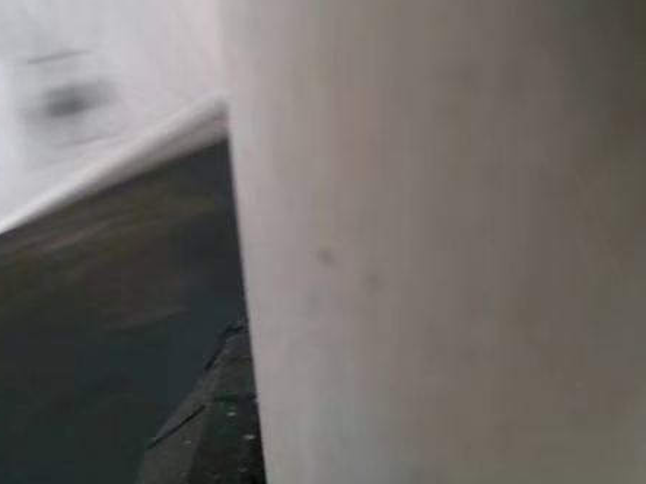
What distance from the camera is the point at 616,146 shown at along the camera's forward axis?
0.04 metres

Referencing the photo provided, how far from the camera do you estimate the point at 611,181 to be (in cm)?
4.4

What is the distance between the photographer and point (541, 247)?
0.05m

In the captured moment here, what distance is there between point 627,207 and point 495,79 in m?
0.01

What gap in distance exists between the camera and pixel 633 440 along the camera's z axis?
0.167 feet

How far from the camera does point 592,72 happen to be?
0.137ft

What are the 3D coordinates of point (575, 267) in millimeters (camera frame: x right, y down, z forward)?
(20, 2, 46)

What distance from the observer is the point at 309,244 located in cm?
5.2

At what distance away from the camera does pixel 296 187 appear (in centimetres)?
5.1

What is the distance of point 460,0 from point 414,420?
36mm

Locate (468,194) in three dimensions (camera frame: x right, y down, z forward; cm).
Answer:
(1.1, -0.4, 4.6)

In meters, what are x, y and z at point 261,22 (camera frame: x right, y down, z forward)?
(-0.005, -0.018, 0.047)

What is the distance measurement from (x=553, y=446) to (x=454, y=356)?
0.01 m

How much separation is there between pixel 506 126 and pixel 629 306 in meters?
0.02

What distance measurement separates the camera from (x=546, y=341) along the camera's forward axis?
48mm

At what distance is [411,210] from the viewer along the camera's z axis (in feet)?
0.15

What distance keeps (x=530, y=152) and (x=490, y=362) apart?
18 millimetres
